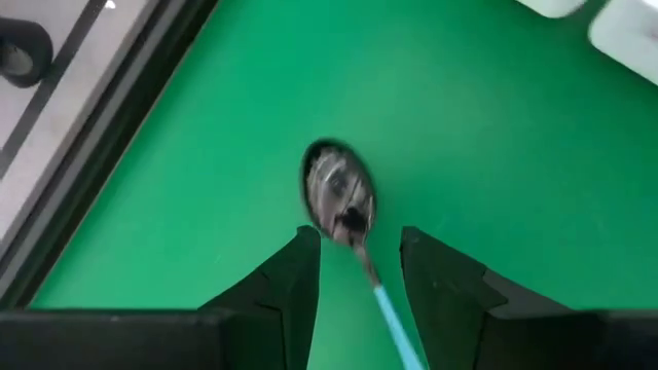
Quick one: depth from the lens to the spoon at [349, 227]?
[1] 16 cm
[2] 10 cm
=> 1
